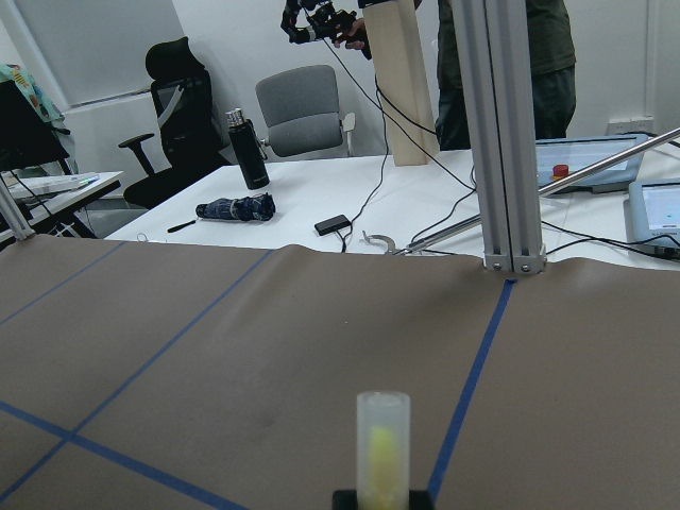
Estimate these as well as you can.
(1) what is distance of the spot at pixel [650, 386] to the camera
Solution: 41.1 cm
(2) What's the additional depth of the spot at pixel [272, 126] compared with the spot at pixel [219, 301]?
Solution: 192.1 cm
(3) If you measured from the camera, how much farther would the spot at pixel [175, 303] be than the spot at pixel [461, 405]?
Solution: 30.2 cm
